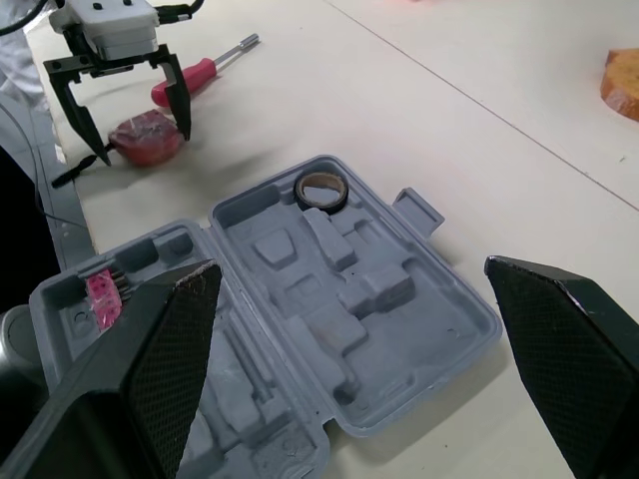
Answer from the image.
I'm wondering whether the black tape roll @ (322, 180) is less wide than 8 cm.
yes

